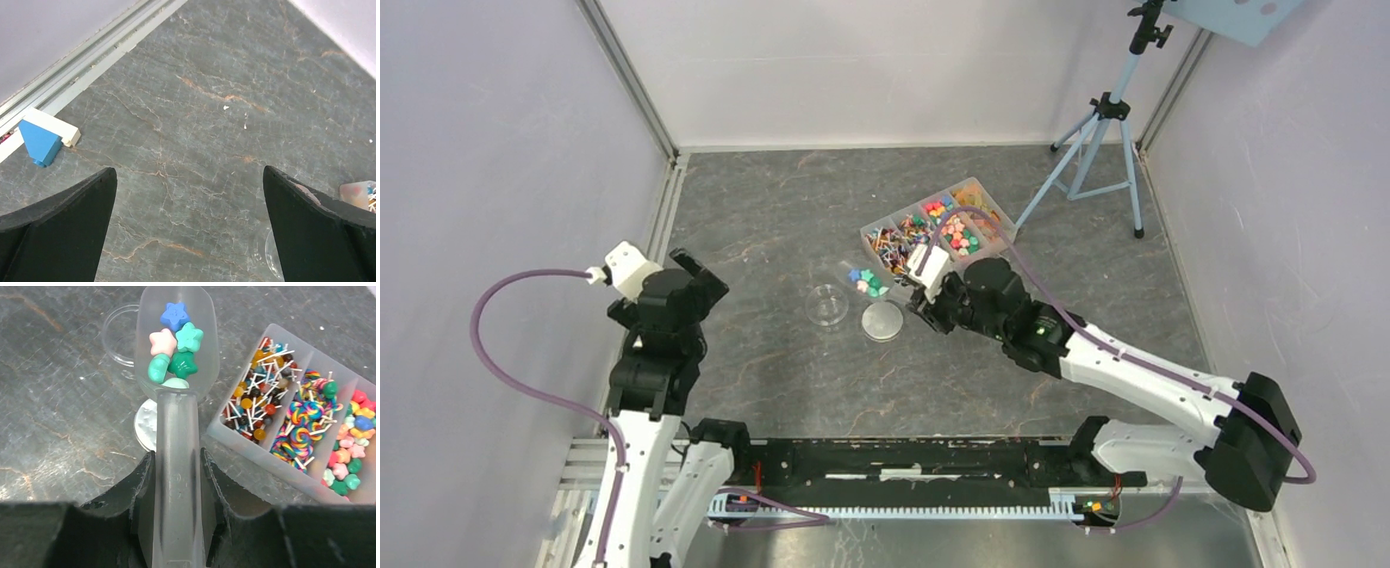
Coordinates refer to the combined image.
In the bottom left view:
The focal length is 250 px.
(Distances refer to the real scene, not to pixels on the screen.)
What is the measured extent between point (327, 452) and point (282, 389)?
0.104 meters

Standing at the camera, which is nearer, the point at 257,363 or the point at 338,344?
the point at 257,363

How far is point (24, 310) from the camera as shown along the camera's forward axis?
348mm

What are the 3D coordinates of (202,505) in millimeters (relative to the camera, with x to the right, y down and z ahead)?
(6, 37, 119)

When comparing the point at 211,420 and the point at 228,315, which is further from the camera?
the point at 228,315

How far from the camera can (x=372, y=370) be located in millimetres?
434

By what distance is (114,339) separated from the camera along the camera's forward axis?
0.362 metres

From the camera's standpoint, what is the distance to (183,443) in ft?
0.460

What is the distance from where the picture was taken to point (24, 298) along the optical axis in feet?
1.157

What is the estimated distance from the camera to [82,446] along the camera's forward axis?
314mm

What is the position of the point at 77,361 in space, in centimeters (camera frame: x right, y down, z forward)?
(-15.1, -9.0, 34.3)

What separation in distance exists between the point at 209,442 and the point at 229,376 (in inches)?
4.21

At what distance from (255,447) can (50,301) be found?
13.77 inches

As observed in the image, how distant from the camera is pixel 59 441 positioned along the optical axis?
0.311 meters

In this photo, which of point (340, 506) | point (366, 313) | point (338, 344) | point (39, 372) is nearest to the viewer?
point (340, 506)

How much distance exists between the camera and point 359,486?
1.122 ft

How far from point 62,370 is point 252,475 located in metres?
0.292
